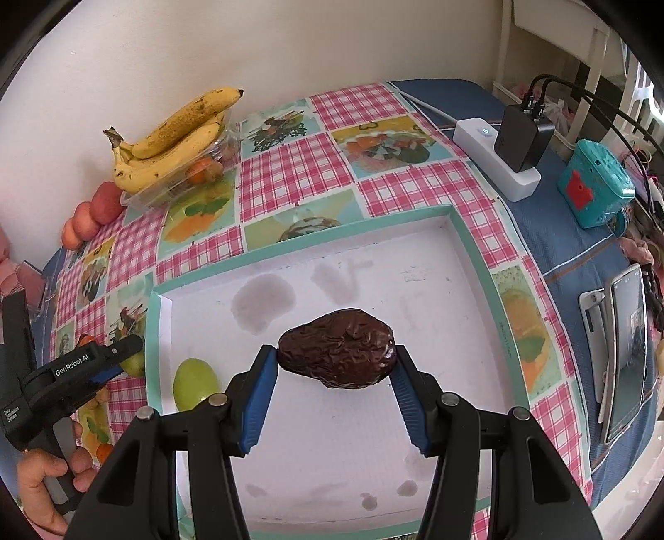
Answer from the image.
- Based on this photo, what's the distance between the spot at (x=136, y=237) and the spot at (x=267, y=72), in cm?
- I'd say 31.7 centimeters.
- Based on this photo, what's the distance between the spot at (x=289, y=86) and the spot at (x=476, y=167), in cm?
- I'd say 30.9 centimeters.
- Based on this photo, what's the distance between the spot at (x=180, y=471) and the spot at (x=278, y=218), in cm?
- I'd say 26.1 centimeters.
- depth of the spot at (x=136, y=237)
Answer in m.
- Around 0.283 meters.
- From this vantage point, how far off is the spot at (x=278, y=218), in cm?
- Roughly 23.5 centimeters from the viewpoint.
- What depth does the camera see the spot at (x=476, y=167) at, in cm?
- The camera is 22.7 centimeters from the spot at (x=476, y=167).
